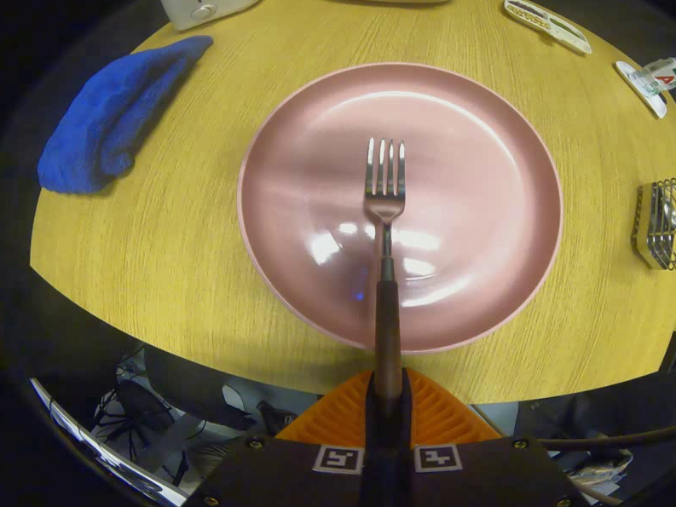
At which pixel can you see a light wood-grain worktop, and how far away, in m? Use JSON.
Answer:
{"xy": [199, 237], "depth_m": 0.169}

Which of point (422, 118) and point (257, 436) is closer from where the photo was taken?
point (257, 436)

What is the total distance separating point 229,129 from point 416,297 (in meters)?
0.18

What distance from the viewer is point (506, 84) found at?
17.2 cm

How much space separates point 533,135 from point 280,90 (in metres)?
0.18

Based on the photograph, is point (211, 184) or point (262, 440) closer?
point (262, 440)

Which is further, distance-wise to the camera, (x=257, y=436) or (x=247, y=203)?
(x=247, y=203)

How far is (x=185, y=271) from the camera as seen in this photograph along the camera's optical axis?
0.551ft

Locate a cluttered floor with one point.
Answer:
[182,433]

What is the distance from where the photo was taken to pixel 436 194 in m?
0.16

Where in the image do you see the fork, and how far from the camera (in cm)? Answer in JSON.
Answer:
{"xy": [384, 194], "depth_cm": 15.5}

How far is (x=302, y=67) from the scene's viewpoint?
177 mm

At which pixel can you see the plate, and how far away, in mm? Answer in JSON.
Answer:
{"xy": [488, 160], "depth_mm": 157}

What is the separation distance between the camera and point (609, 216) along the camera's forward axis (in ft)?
0.53

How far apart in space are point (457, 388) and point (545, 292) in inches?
4.07

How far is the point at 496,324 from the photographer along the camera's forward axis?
129 mm

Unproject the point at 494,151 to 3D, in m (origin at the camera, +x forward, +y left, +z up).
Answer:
(0.156, -0.101, 0.082)

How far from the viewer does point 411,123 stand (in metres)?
0.16

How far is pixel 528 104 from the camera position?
0.558ft

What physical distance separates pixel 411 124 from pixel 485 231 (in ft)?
0.31

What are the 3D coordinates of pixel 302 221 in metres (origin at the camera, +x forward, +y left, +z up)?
(0.161, 0.021, 0.021)
